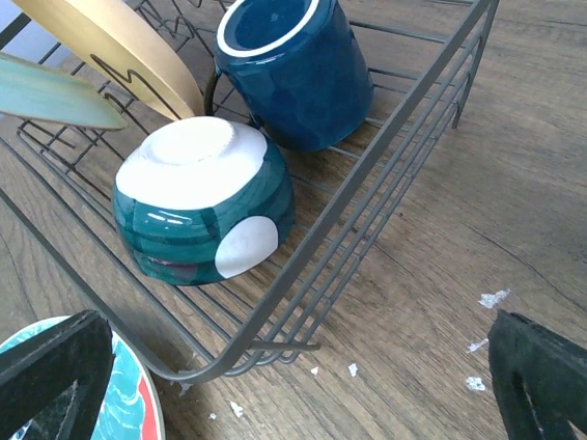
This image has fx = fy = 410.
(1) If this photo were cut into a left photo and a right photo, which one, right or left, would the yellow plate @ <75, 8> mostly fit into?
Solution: Left.
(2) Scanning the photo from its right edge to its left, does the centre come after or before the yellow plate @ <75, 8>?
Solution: Before.
